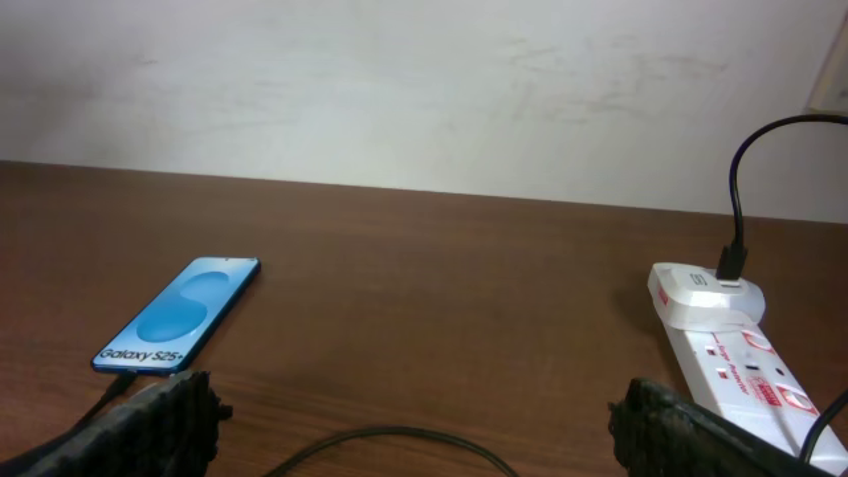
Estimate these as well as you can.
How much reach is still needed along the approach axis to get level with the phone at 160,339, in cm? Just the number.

20.9

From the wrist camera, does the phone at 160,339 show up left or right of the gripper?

left

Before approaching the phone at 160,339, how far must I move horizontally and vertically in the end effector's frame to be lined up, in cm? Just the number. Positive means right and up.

(-21.3, -15.0)

